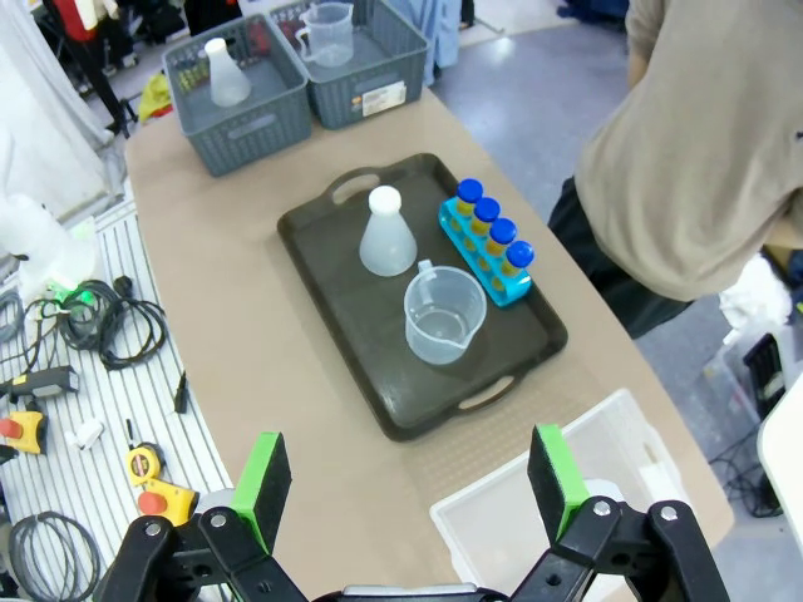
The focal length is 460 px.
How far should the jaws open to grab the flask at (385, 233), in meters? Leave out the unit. 0.067
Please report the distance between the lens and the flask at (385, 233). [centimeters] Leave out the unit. 58.7
